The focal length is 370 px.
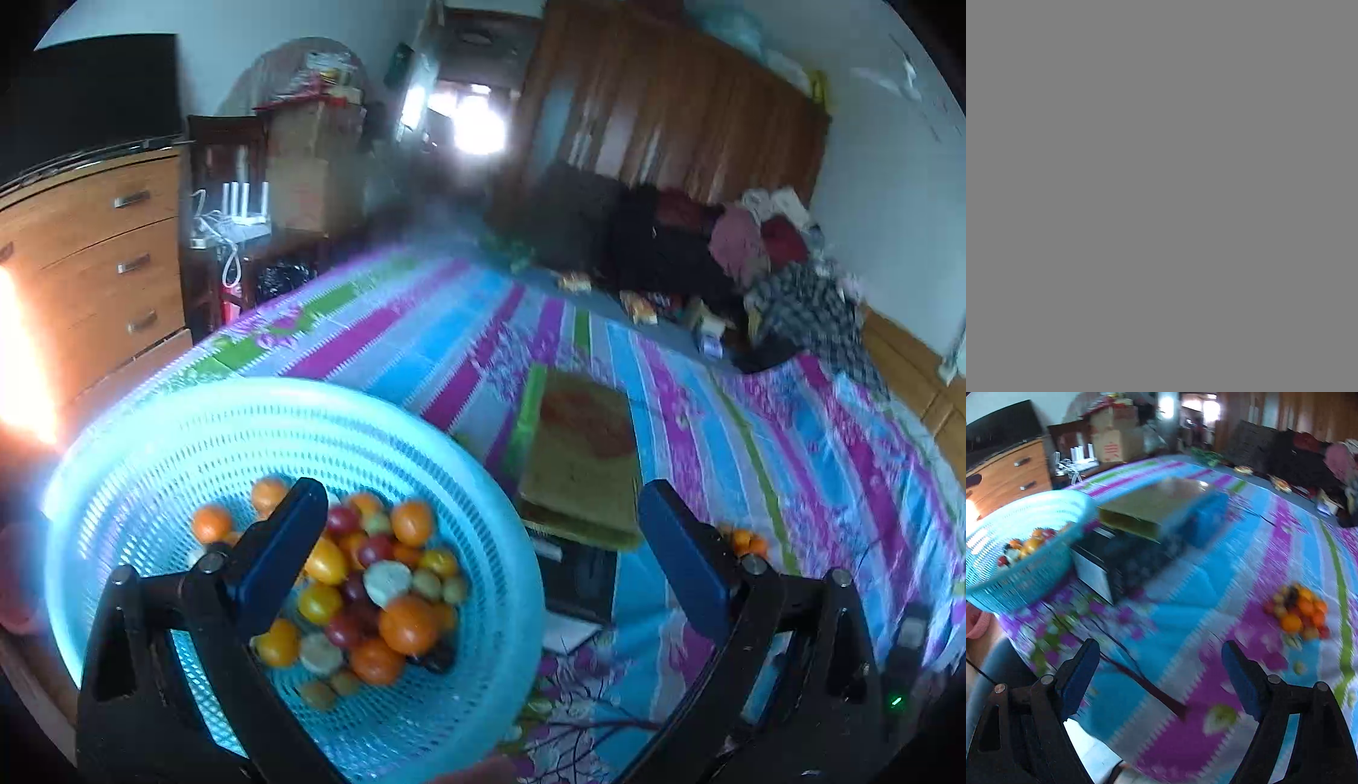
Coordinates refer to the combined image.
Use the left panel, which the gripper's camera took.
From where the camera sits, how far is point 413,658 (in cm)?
21.0

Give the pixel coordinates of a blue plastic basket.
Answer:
(152, 446)

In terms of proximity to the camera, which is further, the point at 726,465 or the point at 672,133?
the point at 672,133

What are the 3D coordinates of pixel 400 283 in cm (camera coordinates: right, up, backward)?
(-18.2, 24.0, -85.1)

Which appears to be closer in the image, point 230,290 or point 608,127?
point 230,290

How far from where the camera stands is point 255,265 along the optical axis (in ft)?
3.503

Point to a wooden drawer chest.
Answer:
(104, 272)

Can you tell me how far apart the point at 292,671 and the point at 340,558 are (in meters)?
0.108

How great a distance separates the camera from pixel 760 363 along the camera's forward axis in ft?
3.359

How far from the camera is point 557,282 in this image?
1.221m

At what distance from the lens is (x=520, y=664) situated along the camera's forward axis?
0.166 meters

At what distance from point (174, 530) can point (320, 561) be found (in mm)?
152

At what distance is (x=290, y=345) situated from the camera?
0.538 metres

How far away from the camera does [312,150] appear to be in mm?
1184

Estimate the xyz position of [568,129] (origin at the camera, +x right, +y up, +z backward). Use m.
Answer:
(0.511, 1.432, -1.673)

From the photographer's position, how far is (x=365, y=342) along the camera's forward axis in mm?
606

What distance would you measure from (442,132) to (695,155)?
1.563 m

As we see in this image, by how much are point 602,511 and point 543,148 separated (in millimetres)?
2083

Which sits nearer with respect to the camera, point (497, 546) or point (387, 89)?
point (497, 546)
